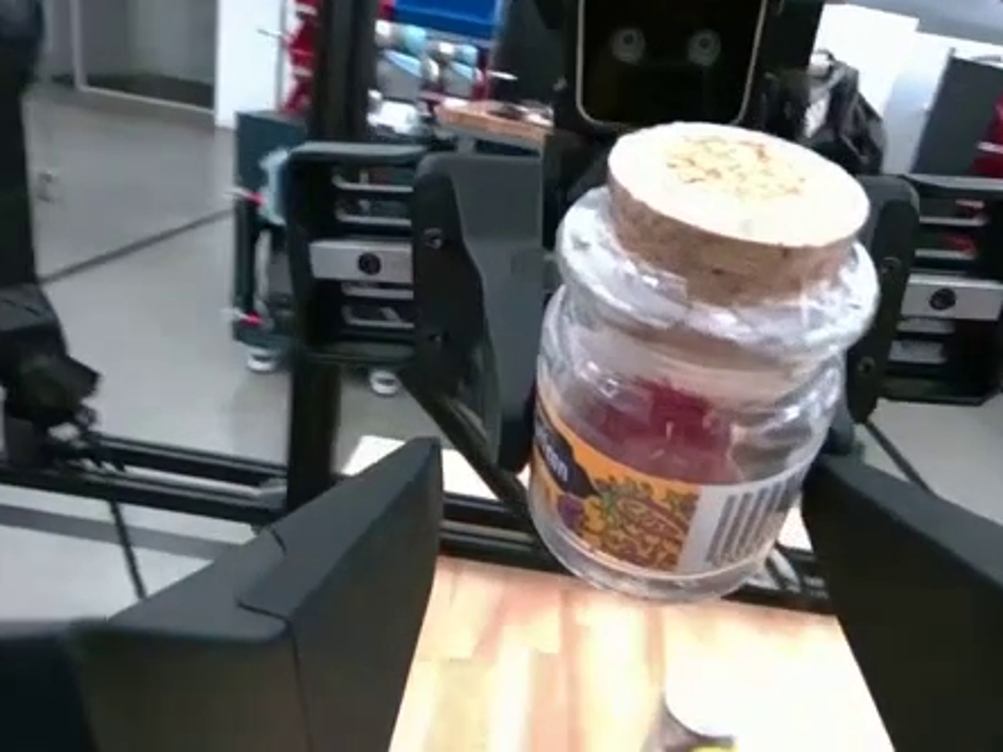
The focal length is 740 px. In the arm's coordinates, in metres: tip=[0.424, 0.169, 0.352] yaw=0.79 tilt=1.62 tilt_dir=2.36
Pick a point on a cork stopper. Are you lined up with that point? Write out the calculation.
Cork stopper: at (742, 211)
Spot straight below the gripper: (632, 474)
Offset right in the image ≈ 0.002 m
Offset up in the image ≈ -0.022 m, after correcting for the viewing angle (in raw pixels, the point is above the landing spot)
Image right, in the arm's axes = (cos(yaw), sin(yaw)) = (cos(0.79), sin(0.79)) = (0.704, 0.710)
Image up, in the arm's axes = (-sin(yaw), cos(yaw)) = (-0.710, 0.704)
Move = offset right × image right + offset up × image up = 0.002 × (0.704, 0.710) + (-0.022) × (-0.710, 0.704) = (0.017, -0.014) m
Target = tip + move = (0.424, 0.169) + (0.017, -0.014) = (0.441, 0.155) m
Distance to move = √(0.017² + (-0.014)²) = 0.022 m
Lined up (within 0.02 m)? 0.022 ≥ 0.02, so no
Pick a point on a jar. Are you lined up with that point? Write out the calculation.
Jar: at (696, 342)
Spot straight below the gripper: (632, 474)
Offset right in the image ≈ -0.001 m
Offset up in the image ≈ -0.025 m, after correcting for the viewing angle (in raw pixels, the point is above the landing spot)
Image right, in the arm's axes = (cos(yaw), sin(yaw)) = (cos(0.79), sin(0.79)) = (0.704, 0.710)
Image up, in the arm's axes = (-sin(yaw), cos(yaw)) = (-0.710, 0.704)
Move = offset right × image right + offset up × image up = -0.001 × (0.704, 0.710) + (-0.025) × (-0.710, 0.704) = (0.017, -0.018) m
Target = tip + move = (0.424, 0.169) + (0.017, -0.018) = (0.441, 0.151) m
Distance to move = √(0.017² + (-0.018)²) = 0.025 m
Lined up (within 0.02 m)? 0.025 ≥ 0.02, so no
